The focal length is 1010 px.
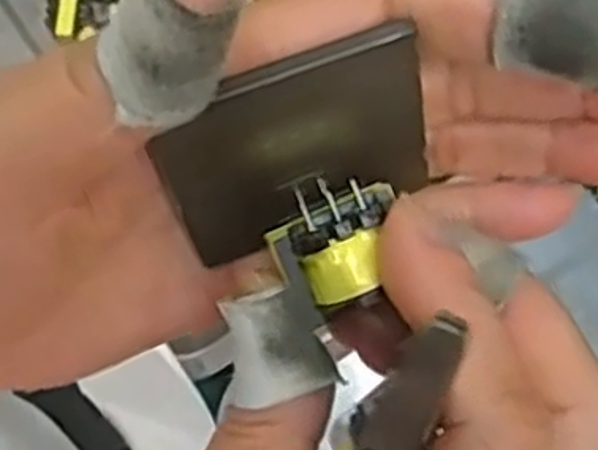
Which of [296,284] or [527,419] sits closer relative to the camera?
[527,419]

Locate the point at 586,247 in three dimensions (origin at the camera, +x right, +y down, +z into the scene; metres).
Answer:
(0.147, 0.012, 0.511)

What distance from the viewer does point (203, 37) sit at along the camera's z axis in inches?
5.36

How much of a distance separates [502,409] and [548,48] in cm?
5.8

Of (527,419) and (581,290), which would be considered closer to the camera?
(527,419)

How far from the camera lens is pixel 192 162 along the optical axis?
0.183m

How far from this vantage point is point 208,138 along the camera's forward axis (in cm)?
18.0

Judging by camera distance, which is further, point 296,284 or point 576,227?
point 576,227

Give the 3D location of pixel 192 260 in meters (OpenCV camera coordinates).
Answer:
(-0.021, 0.007, 0.205)

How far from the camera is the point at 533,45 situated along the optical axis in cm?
16.1

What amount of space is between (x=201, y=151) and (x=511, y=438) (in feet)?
0.239

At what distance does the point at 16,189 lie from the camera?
0.520ft

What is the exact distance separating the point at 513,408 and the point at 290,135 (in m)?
0.064

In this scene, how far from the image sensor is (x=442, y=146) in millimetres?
202

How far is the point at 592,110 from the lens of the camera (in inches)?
7.23

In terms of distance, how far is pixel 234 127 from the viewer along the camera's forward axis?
0.590 ft

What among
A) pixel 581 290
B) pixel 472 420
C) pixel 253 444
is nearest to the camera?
pixel 472 420

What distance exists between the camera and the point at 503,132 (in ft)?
0.644

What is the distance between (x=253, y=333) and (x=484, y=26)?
65 mm

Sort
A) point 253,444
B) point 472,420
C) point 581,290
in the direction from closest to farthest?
point 472,420, point 253,444, point 581,290

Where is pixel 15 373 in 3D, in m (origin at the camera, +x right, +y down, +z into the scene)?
(-0.057, 0.029, 0.209)

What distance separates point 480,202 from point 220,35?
8.2 centimetres

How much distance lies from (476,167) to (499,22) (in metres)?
0.047
